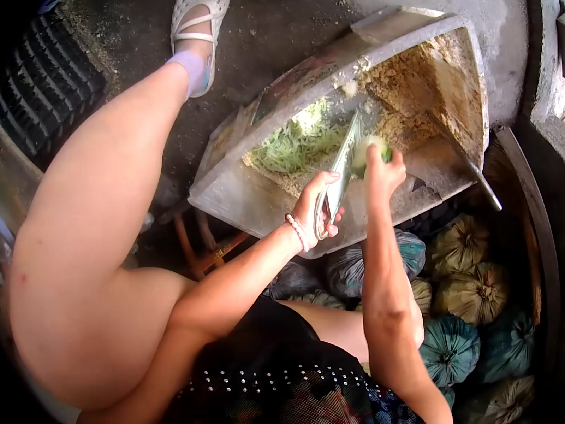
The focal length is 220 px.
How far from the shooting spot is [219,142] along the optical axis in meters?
0.390

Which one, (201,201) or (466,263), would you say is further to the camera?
(466,263)

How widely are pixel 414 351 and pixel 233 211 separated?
0.376 m

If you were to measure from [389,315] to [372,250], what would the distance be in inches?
4.34

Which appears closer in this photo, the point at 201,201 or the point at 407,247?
the point at 201,201

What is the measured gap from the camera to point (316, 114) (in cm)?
37.2

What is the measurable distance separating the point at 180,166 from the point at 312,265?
2.416 feet

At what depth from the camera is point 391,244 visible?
311mm

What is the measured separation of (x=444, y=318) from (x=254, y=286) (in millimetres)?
780

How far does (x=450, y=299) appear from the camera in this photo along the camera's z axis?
0.605 m

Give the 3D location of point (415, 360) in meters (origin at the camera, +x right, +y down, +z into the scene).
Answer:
(0.159, 0.190, 0.186)

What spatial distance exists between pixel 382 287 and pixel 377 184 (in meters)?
0.165

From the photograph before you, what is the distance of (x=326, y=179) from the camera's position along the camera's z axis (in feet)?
0.950

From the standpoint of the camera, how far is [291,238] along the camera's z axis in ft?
0.963

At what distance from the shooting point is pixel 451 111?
30.8cm

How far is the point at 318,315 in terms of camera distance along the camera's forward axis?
1.287 feet

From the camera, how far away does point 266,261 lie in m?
0.275

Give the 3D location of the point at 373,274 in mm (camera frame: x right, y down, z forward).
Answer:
(143, 101, 315)

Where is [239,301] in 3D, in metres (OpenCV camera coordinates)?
(-0.055, 0.109, 0.249)

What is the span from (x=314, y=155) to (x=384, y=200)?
0.222 meters
